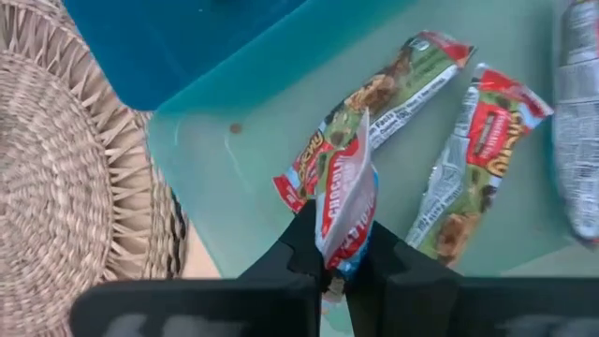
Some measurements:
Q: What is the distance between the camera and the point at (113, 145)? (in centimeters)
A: 23 cm
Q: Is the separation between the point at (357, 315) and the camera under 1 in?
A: no
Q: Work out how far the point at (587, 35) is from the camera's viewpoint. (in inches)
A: 6 in
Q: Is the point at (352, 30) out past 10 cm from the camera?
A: yes
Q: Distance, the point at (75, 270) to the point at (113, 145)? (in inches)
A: 4 in
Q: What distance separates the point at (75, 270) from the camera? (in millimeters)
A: 242 mm
